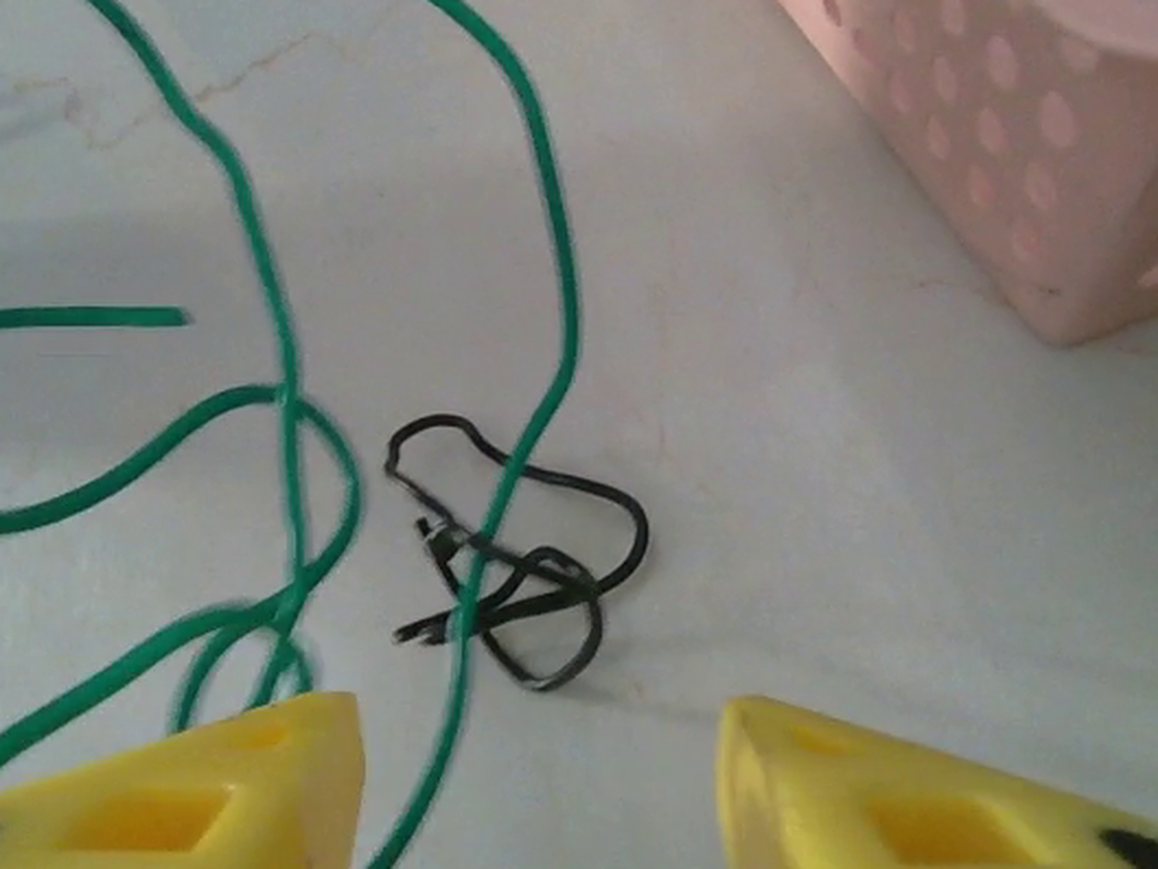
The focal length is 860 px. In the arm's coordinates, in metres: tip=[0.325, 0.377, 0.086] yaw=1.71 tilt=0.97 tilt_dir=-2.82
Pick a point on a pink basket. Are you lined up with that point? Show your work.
Pink basket: at (1036, 49)
Where the gripper would land, going straight down: (635, 787)
Offset right in the picture ≈ 0.072 m
Offset up in the picture ≈ 0.091 m
Picture right, in the arm's axes = (cos(yaw), sin(yaw)) = (cos(1.71), sin(1.71)) = (-0.139, 0.990)
Picture up, in the arm's axes = (-sin(yaw), cos(yaw)) = (-0.990, -0.139)
Move = offset right × picture right + offset up × picture up = 0.072 × (-0.139, 0.990) + 0.091 × (-0.990, -0.139) = (-0.100, 0.059) m
Target = tip + move = (0.325, 0.377) + (-0.100, 0.059) = (0.225, 0.436) m
Length of the move = √((-0.100)² + 0.059²) = 0.116 m
Lined up (within 0.02 m)? 0.116 ≥ 0.02, so no
